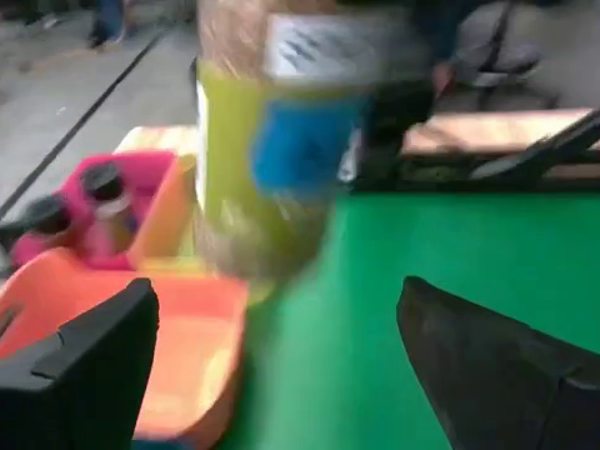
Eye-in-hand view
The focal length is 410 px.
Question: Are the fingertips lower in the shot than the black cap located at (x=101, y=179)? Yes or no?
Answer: Yes.

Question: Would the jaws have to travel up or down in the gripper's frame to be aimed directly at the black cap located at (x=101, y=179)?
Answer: down

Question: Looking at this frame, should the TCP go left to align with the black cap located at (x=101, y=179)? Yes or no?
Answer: Yes.

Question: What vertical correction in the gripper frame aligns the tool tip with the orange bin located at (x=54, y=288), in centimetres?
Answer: down 12.2

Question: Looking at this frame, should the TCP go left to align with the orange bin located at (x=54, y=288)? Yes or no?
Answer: Yes.

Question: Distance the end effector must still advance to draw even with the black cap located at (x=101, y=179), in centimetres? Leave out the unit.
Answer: 29.5

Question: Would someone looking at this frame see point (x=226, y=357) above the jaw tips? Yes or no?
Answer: No.

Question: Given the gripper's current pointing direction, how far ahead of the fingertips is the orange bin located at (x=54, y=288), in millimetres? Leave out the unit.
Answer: 231

